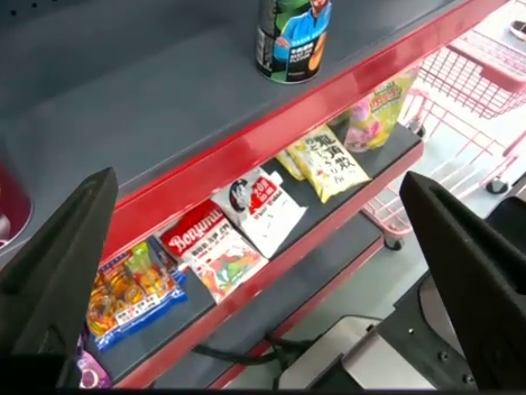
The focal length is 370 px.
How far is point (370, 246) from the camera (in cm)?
122.0
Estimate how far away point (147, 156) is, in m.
0.307
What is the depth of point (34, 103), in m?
0.349
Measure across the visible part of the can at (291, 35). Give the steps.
Actual size: about 6.1 cm
Endpoints: (258, 34), (325, 38)
Apparent size = sqrt((325 - 258)^2 + (38 - 34)^2) = 67 px
